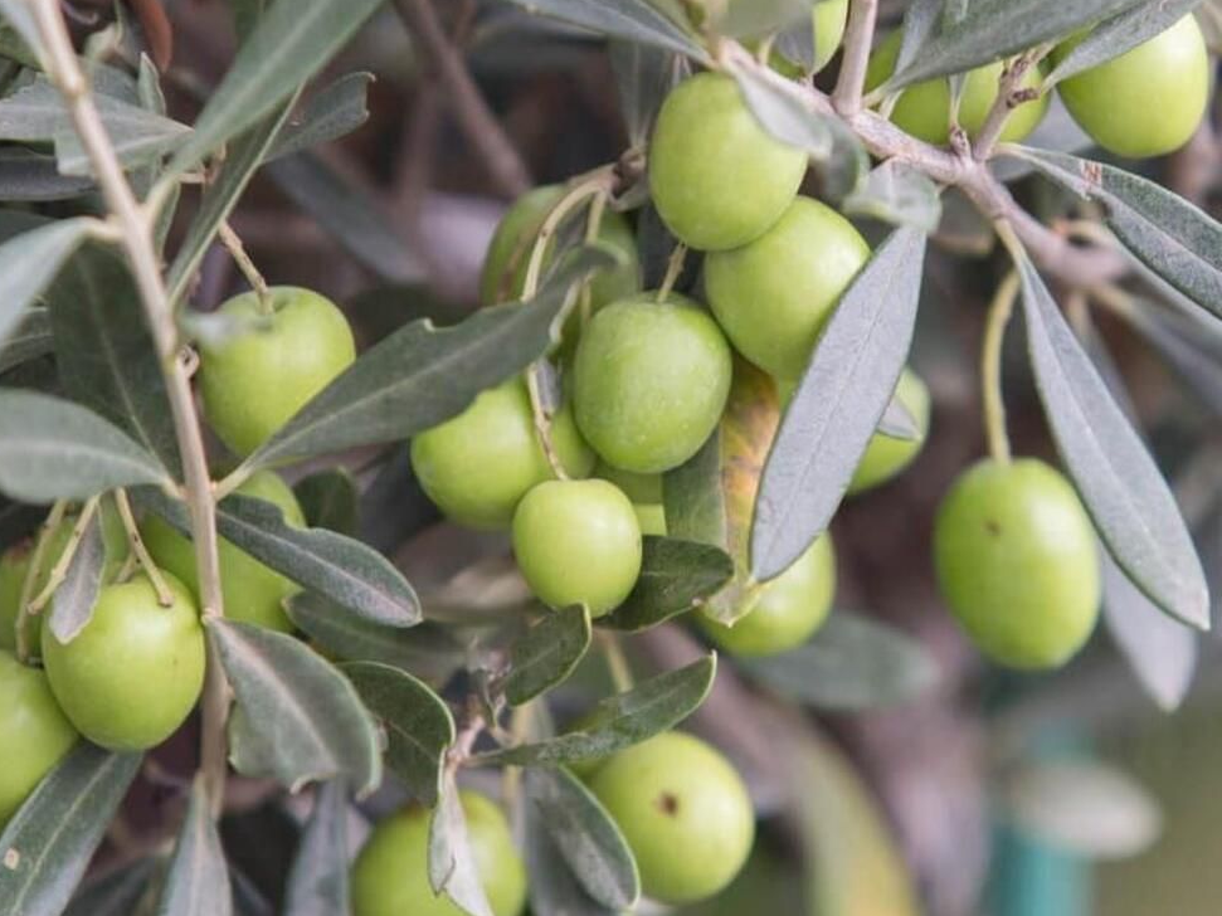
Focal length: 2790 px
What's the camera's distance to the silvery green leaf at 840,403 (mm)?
271 mm

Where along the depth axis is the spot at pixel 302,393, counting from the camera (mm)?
280 mm

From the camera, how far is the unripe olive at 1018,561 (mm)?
327 mm

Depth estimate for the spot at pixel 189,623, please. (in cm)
27.7 cm

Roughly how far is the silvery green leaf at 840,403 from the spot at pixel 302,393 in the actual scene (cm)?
5.4 cm

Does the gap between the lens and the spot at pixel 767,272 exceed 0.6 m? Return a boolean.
False

